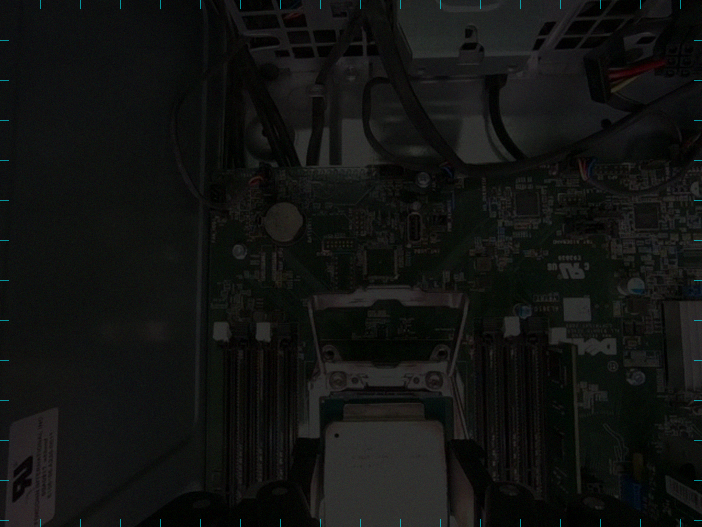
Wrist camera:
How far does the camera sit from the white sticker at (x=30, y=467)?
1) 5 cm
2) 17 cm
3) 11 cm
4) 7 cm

3

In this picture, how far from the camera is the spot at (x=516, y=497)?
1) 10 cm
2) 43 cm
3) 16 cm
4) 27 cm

1

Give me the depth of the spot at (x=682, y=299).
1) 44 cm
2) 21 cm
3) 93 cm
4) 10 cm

2

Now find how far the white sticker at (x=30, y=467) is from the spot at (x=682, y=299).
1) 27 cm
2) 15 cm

1

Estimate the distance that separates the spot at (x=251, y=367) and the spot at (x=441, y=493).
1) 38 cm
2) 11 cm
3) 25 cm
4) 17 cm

2

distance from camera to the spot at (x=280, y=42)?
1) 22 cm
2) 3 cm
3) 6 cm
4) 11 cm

1

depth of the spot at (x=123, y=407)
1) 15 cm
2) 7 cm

1

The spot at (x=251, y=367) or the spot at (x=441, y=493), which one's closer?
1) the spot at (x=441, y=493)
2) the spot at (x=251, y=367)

1

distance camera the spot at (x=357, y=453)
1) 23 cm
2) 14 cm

2

